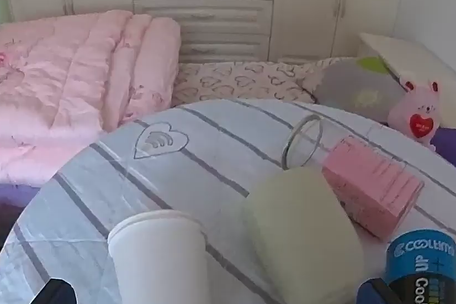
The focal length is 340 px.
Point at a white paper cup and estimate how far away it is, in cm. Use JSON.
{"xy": [158, 250], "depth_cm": 21.3}
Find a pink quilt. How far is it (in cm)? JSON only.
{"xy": [32, 95], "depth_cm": 79.9}
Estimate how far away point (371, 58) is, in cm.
125.6
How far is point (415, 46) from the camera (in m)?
1.469
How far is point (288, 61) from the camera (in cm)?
194.7
